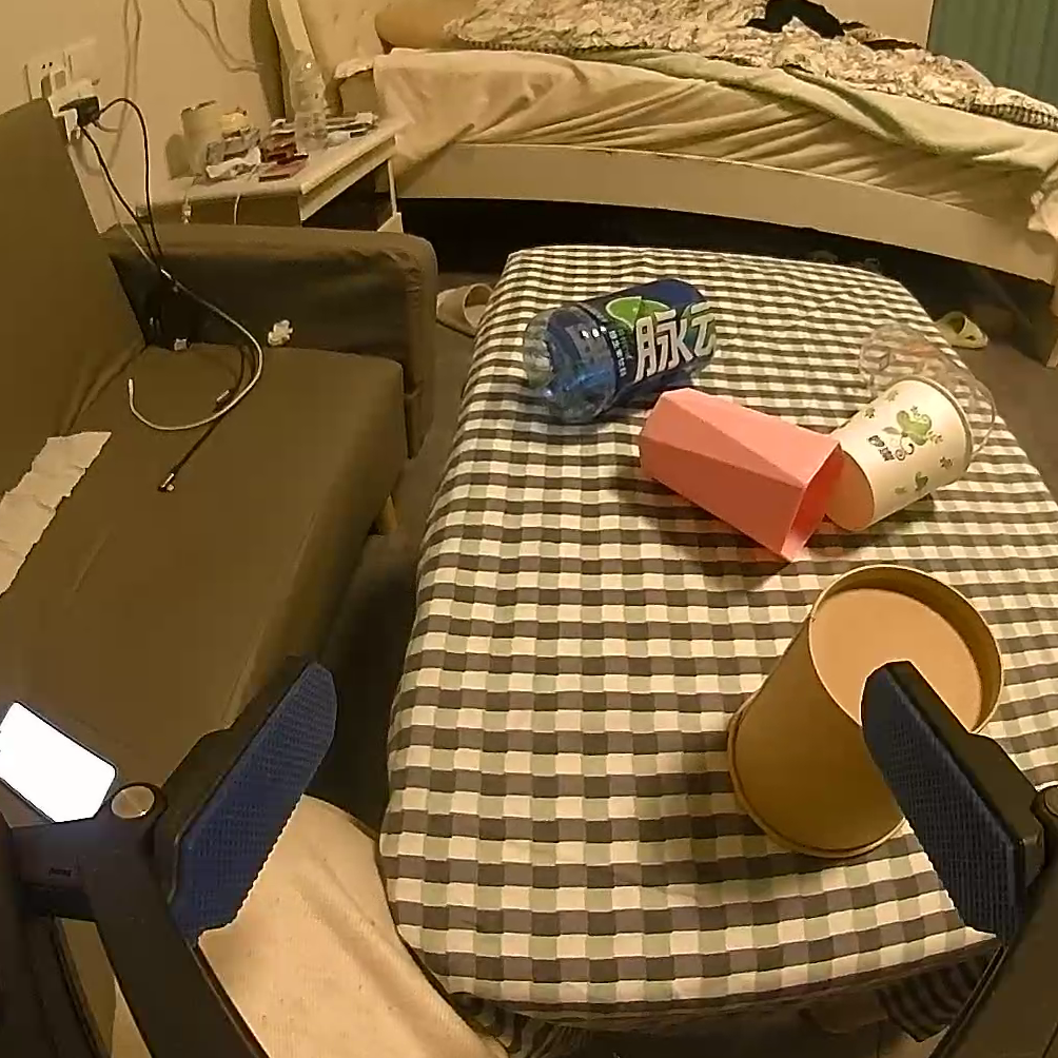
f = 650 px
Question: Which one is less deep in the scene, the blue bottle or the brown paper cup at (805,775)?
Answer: brown paper cup

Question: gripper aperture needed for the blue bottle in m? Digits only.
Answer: 0.063

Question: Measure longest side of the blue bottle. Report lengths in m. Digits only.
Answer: 0.123

